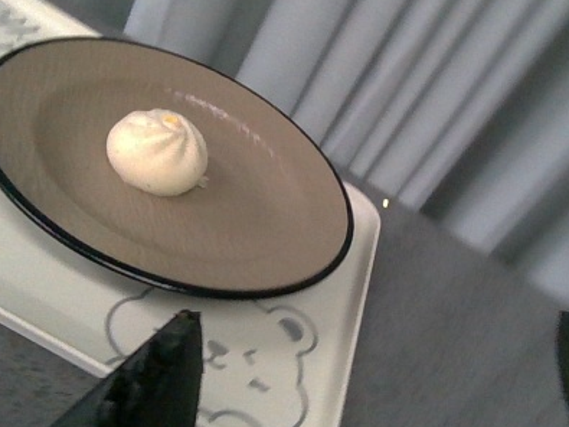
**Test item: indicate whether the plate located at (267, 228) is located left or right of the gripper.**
left

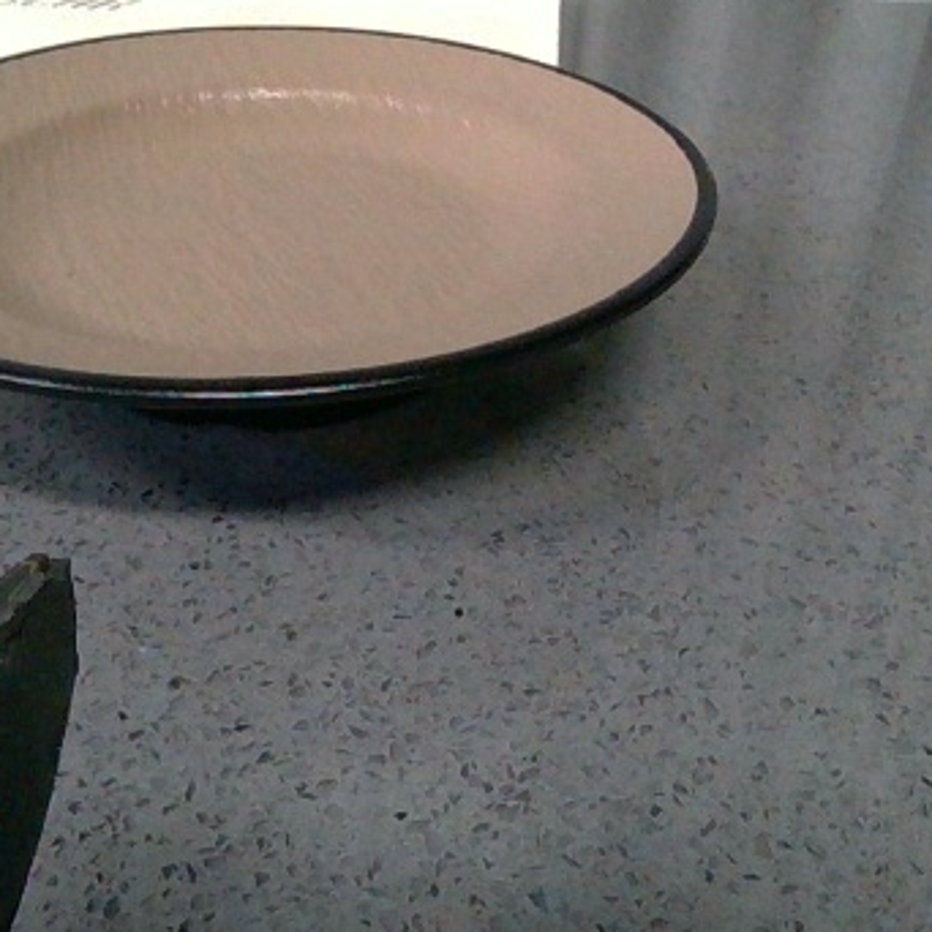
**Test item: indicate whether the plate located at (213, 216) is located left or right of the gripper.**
left

